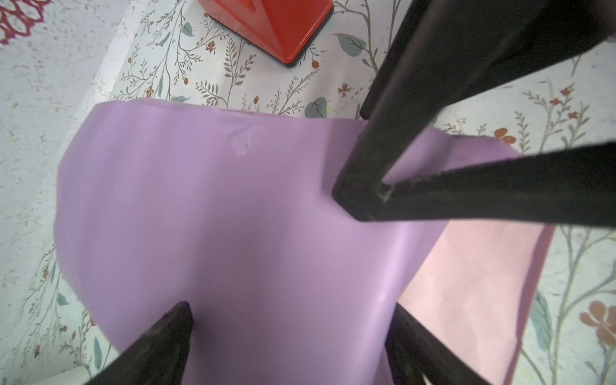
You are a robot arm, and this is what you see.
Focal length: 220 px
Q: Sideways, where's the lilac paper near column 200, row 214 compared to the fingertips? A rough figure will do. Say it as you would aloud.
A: left forty-one millimetres
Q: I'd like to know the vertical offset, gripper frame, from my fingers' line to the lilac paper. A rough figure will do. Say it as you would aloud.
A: up thirty-seven millimetres
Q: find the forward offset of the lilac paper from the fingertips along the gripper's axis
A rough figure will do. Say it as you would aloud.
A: seventeen millimetres
